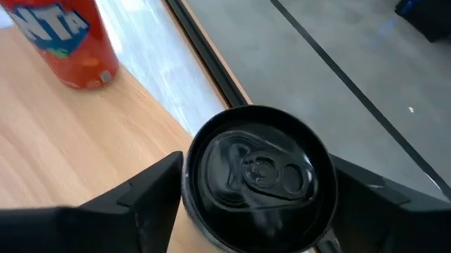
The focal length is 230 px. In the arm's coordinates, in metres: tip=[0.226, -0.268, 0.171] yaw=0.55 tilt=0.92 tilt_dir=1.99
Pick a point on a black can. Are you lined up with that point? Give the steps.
Black can: pixel (258, 179)
Going straight down, the gripper lands at: (247, 166)
Error right in the image ≈ -0.003 m
Error up in the image ≈ -0.014 m
Image right, in the arm's axes = (cos(yaw), sin(yaw)) = (cos(0.55), sin(0.55)) = (0.853, 0.523)
Image up, in the arm's axes = (-sin(yaw), cos(yaw)) = (-0.523, 0.853)
Move = error right × image right + error up × image up = -0.003 × (0.853, 0.523) + (-0.014) × (-0.523, 0.853) = (0.005, -0.014) m
Goal = tip + move = (0.226, -0.268) + (0.005, -0.014) = (0.231, -0.282) m
Distance to move = √(0.005² + (-0.014)²) = 0.015 m
Lined up (within 0.02 m)? 0.015 < 0.02, so yes
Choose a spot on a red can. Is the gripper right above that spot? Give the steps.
Red can: pixel (60, 24)
Going straight down, the gripper lands at: (247, 166)
Error right in the image ≈ -0.139 m
Error up in the image ≈ 0.123 m
Image right, in the arm's axes = (cos(yaw), sin(yaw)) = (cos(0.55), sin(0.55)) = (0.853, 0.523)
Image up, in the arm's axes = (-sin(yaw), cos(yaw)) = (-0.523, 0.853)
Move = error right × image right + error up × image up = -0.139 × (0.853, 0.523) + 0.123 × (-0.523, 0.853) = (-0.183, 0.032) m
Goal = tip + move = (0.226, -0.268) + (-0.183, 0.032) = (0.043, -0.236) m
Distance to move = √((-0.183)² + 0.032²) = 0.186 m
Lined up (within 0.02 m)? 0.186 ≥ 0.02, so no
